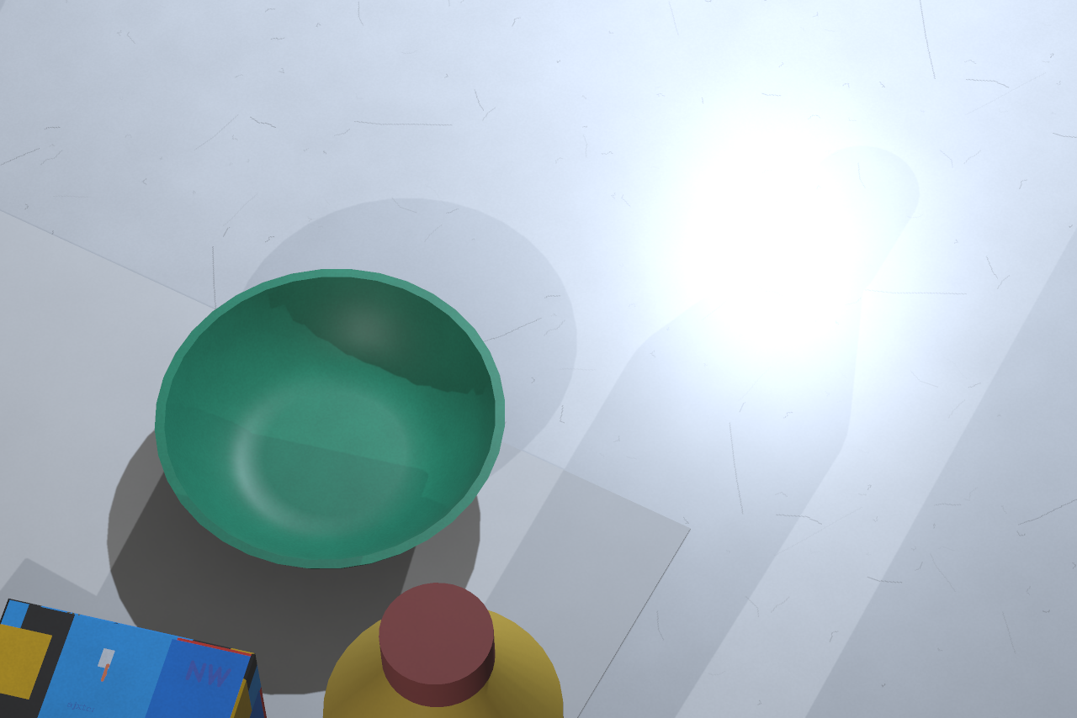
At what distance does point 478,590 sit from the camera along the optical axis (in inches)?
44.98

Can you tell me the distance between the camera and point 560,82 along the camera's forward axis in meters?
1.244

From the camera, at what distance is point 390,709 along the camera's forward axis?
0.985 m

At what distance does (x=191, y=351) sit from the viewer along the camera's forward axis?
1.159m

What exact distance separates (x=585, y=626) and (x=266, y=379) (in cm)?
13.1

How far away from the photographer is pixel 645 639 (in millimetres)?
1133

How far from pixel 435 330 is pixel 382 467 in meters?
0.046

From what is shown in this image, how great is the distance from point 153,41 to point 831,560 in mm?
298

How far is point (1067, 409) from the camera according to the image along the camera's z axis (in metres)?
1.173

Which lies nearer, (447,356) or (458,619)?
(458,619)

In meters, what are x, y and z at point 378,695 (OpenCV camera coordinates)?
(-0.042, 0.089, 0.988)

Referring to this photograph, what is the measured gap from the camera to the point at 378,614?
3.736ft

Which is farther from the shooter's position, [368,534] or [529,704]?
[368,534]

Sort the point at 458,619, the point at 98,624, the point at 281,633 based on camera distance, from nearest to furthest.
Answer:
the point at 458,619, the point at 98,624, the point at 281,633

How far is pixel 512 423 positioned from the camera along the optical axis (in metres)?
1.174

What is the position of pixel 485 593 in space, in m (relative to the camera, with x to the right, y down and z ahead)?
(-0.016, 0.072, 1.142)

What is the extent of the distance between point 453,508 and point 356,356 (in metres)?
0.077
